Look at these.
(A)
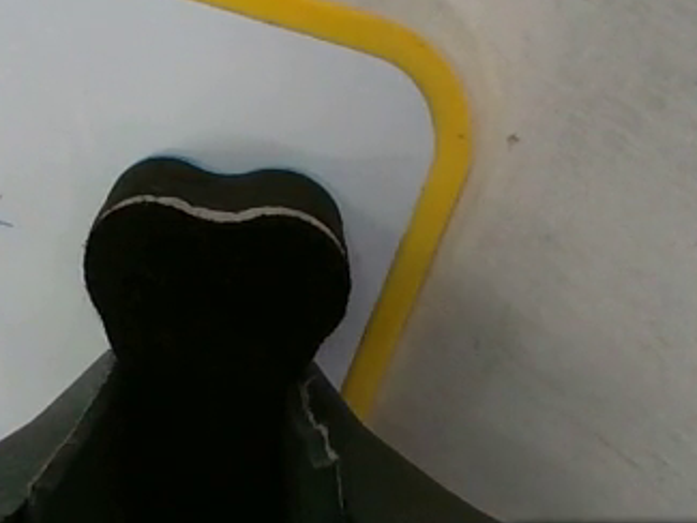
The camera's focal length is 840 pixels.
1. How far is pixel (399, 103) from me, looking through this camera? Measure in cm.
~14.9 centimeters
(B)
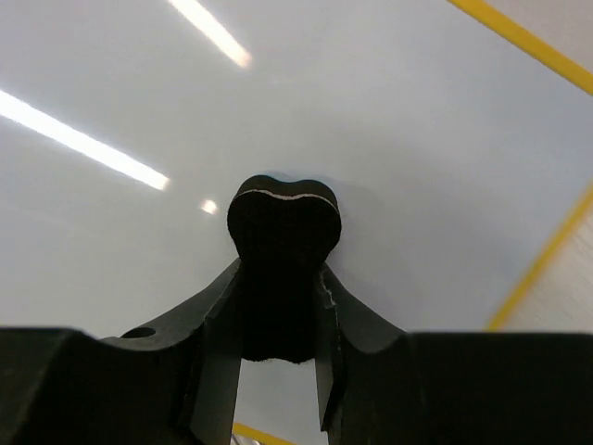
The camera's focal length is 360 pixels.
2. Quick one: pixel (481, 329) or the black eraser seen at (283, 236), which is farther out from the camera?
pixel (481, 329)
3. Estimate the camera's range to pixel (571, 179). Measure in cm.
~16.0 centimeters
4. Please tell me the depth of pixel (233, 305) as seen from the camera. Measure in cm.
~9.6 centimeters
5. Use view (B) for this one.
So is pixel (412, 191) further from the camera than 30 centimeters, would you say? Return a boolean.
false
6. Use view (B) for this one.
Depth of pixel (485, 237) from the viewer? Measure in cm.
~17.3 centimeters
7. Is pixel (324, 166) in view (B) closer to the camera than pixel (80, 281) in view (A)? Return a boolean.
true
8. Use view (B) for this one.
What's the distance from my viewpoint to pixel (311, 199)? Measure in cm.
~12.0 centimeters
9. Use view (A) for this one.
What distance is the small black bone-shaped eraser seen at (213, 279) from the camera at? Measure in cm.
~12.4 centimeters
